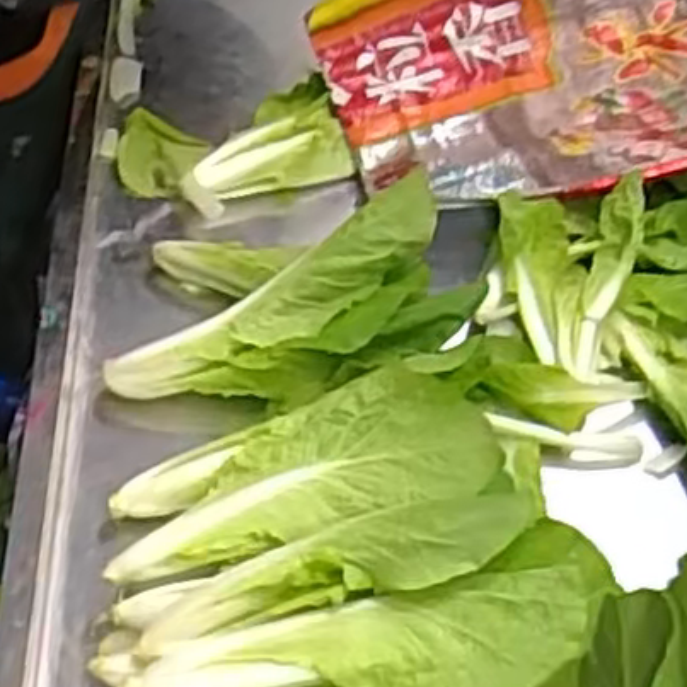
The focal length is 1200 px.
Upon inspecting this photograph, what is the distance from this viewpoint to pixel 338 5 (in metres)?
0.815

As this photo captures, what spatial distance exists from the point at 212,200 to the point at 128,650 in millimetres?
311

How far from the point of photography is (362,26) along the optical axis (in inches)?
32.58

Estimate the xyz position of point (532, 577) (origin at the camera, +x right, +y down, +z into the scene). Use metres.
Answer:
(0.089, 0.110, 0.566)

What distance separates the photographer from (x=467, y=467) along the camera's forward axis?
59.3 cm

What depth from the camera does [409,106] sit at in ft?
2.698

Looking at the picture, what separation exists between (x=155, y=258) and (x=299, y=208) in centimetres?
11.6

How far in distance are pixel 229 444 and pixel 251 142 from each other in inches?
10.22

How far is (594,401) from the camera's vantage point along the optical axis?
2.185 ft

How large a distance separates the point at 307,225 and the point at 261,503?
28.5 centimetres

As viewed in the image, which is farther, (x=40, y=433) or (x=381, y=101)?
(x=381, y=101)

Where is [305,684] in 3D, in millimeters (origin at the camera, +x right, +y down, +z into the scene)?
(-17, 152, 533)

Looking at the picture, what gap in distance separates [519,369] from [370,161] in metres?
0.210

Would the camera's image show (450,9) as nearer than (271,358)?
No

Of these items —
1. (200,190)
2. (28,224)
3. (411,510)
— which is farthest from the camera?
(28,224)

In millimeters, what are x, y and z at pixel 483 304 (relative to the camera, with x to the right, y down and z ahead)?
(81, -23, 701)

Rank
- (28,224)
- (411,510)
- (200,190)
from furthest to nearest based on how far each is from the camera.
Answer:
(28,224), (200,190), (411,510)

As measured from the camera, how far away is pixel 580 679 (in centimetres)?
32.3

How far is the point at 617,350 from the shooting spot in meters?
0.696

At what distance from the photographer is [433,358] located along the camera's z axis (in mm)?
668

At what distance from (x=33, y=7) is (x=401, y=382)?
0.338m

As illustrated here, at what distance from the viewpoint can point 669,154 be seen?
739 mm
